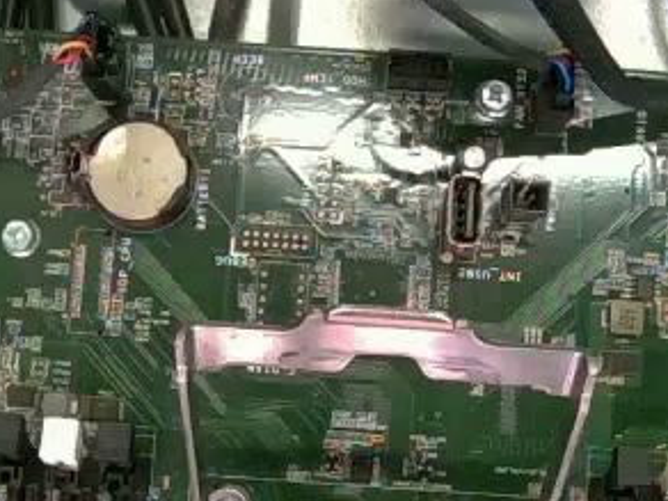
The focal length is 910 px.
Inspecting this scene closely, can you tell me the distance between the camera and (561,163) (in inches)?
7.35

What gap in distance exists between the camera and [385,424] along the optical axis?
17.6cm

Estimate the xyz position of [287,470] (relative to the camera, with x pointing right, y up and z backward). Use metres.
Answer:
(-0.009, -0.043, -0.173)

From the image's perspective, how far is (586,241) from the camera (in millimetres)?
184

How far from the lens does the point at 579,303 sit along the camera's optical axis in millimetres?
182

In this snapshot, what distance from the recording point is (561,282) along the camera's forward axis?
0.183 metres

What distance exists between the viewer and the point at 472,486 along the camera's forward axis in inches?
6.76

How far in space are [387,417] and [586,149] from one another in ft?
0.223

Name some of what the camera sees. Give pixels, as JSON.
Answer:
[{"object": "cpu cover", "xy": [378, 351]}]

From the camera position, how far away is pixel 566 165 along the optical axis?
7.35 inches

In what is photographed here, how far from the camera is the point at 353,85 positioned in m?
0.199

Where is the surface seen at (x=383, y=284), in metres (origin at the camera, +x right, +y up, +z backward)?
(0.010, -0.007, -0.190)
